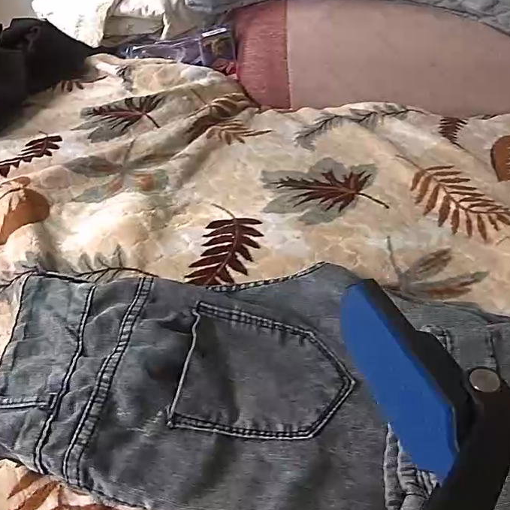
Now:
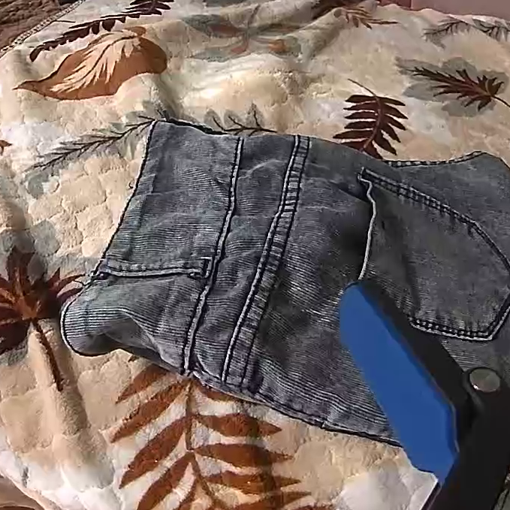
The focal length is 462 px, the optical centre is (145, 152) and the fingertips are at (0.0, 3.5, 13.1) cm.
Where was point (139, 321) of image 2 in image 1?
[2, 442]
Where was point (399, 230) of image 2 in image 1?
[221, 354]
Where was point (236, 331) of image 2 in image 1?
[70, 448]
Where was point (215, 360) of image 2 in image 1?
[57, 468]
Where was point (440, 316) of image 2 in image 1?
[257, 423]
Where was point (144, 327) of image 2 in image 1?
[6, 446]
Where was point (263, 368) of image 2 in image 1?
[90, 473]
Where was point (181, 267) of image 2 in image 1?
[35, 401]
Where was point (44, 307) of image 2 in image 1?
out of view
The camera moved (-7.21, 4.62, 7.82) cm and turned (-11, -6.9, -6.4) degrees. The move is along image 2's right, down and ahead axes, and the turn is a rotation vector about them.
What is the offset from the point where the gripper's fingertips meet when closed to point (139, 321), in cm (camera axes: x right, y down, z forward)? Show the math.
Match in image 1: (2, 442)
Lens distortion: too large to triangulate
Depth by eye ≈ 19.8 cm
Right of the camera ≈ -0.3 cm
Down from the camera ≈ 7.6 cm
From the fingertips = (right, down, depth) - fingertips = (-0.3, 7.6, 19.8) - (0.0, 3.5, 13.1) = (-0.3, 4.1, 6.7) cm
Is that point where the fingertips would close? no
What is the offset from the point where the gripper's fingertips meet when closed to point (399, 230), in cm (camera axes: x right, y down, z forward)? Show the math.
Match in image 1: (221, 354)
Lens distortion: too large to triangulate
Depth by eye ≈ 24.7 cm
Right of the camera ≈ 15.4 cm
Down from the camera ≈ 4.7 cm
From the fingertips = (right, down, depth) - fingertips = (15.4, 4.7, 24.7) - (0.0, 3.5, 13.1) = (15.4, 1.2, 11.6) cm
Is that point where the fingertips would close? no
